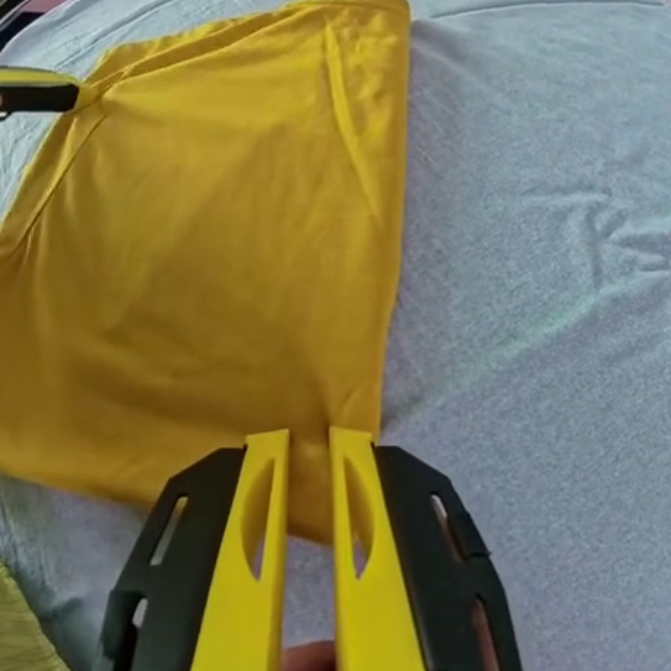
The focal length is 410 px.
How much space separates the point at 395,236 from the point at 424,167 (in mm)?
73

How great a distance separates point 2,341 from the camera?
221 millimetres

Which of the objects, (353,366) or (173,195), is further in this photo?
(173,195)

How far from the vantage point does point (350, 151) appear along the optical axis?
0.254 meters

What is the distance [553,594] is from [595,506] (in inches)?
2.01

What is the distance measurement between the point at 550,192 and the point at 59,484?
350 mm

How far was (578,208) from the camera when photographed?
247mm

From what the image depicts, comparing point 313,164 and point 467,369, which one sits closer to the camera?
point 467,369

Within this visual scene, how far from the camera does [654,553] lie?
162 mm

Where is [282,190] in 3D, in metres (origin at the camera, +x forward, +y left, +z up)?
(0.248, 0.031, 0.089)

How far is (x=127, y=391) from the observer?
0.202 metres

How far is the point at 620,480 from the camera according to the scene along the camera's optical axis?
180 millimetres

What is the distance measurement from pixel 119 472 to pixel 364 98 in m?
0.280

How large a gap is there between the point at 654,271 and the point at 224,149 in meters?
0.290

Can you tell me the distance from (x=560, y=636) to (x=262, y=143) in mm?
338

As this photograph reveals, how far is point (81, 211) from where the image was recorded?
10.13 inches

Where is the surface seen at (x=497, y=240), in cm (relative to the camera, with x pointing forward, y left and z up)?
(24.0, -9.6, 6.1)

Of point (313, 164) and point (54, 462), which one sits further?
point (313, 164)

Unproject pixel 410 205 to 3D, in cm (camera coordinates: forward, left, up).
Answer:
(25.3, -4.6, 8.2)

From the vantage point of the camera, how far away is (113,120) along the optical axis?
297mm

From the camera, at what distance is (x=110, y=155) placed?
27.8cm
